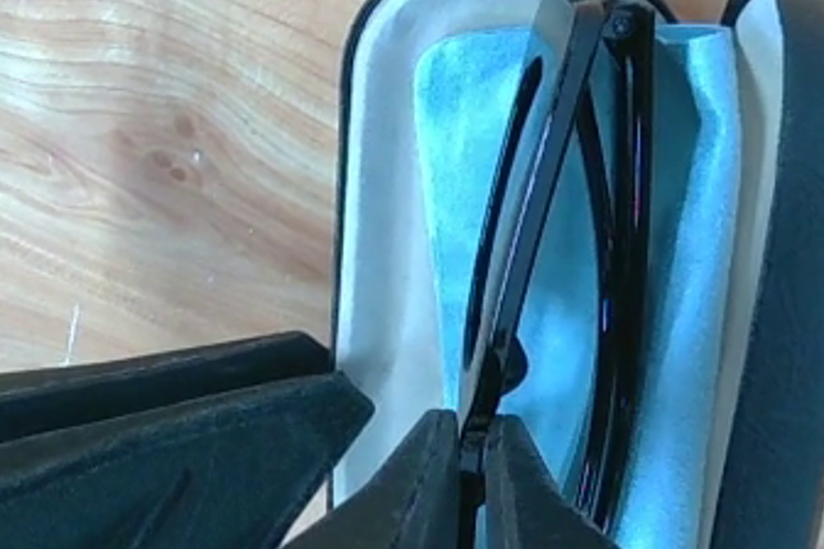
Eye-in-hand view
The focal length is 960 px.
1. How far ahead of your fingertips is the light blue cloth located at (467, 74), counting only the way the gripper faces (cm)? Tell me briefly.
Around 5.5 centimeters to go.
